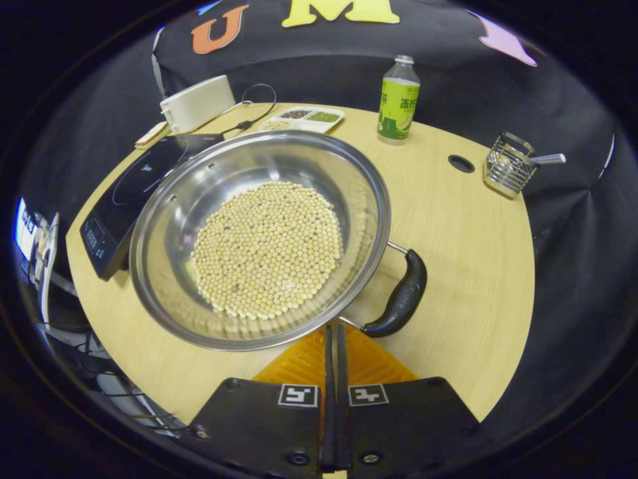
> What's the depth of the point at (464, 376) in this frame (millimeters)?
136
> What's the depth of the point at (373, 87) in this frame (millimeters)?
461
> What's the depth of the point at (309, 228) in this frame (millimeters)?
218
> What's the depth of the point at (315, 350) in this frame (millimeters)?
106
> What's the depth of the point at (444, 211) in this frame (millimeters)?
258
